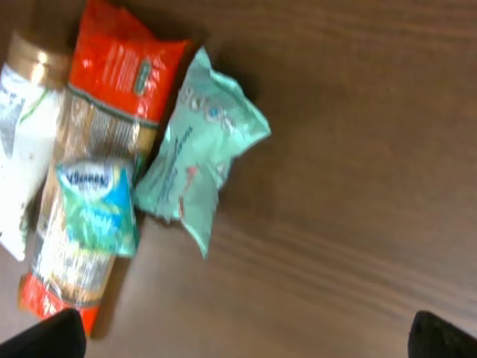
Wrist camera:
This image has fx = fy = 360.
[request] How far ahead of the fingertips, in the direction they point, is the green tissue pack at (218,125)?
[reply] 0.154 m
[request] How big is the sideways gap from the hand to the green tissue pack at (218,125), and which way?
[reply] left by 0.018 m
